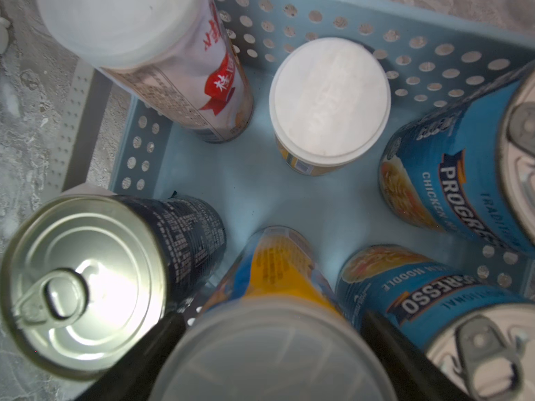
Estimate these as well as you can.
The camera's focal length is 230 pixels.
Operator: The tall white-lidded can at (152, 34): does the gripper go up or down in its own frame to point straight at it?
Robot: up
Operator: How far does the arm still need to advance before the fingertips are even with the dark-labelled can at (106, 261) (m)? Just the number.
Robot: 0.013
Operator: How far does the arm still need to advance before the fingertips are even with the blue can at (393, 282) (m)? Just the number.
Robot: 0.033
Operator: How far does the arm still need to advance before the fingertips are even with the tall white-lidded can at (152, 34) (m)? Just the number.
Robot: 0.038
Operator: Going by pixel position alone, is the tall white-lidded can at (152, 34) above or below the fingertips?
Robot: above
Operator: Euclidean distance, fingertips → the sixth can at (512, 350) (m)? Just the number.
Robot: 0.088
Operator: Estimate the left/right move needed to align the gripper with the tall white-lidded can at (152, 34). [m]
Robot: 0.048 left
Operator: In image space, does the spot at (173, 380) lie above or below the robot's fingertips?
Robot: below
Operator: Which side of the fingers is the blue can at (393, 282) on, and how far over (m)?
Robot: 0.064 right
